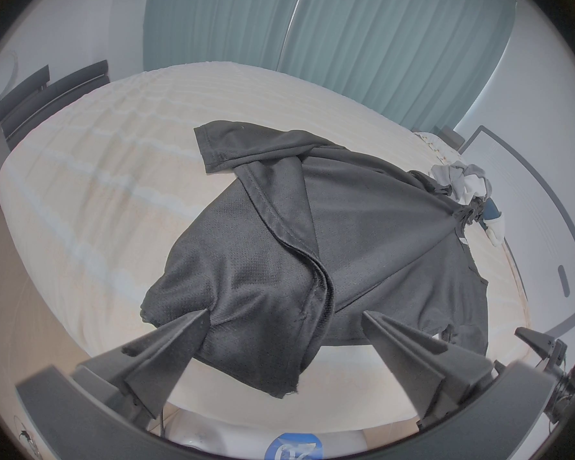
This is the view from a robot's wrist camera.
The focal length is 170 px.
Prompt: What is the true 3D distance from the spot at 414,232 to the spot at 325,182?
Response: ~5.7 inches.

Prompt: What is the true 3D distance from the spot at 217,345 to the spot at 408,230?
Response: ~9.6 inches.

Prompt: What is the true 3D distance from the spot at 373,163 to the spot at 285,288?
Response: ~9.4 inches.

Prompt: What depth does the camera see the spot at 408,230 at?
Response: ~7.7 inches.

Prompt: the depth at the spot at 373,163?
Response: ~9.5 inches.

